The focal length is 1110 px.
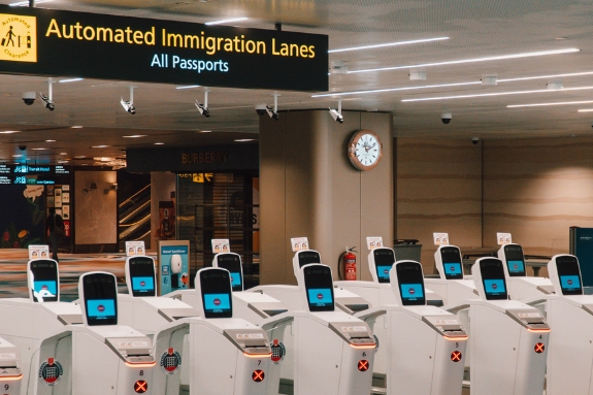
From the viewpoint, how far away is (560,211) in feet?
81.2

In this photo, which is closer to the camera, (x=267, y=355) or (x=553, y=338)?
(x=267, y=355)

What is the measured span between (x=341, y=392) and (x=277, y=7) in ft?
8.95

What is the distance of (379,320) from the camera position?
28.4ft

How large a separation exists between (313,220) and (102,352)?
389 inches

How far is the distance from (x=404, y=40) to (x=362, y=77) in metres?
2.87

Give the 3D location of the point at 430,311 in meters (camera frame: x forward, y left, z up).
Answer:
(8.18, -0.99, -0.85)

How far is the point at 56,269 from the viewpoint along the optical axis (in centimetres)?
1043

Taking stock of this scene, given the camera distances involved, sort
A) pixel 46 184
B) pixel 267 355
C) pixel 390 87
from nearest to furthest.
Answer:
pixel 267 355
pixel 390 87
pixel 46 184

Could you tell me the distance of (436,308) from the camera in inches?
325

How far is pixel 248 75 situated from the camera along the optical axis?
318 inches

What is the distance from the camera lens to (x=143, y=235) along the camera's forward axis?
129 feet

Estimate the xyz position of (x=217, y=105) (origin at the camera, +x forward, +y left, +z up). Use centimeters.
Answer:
(1586, 111, 129)

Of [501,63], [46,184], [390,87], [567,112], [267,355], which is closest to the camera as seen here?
[267,355]

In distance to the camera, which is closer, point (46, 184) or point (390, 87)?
point (390, 87)

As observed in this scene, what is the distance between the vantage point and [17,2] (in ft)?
25.4

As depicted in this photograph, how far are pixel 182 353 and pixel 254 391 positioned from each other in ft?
3.79

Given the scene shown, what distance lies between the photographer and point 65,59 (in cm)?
732

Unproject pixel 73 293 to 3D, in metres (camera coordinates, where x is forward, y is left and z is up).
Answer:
(21.33, 4.19, -1.81)

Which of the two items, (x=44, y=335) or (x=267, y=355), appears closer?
(x=267, y=355)

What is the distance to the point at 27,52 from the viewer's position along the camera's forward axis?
723 cm

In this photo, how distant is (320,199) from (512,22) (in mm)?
8258

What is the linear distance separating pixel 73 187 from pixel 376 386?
3254 centimetres
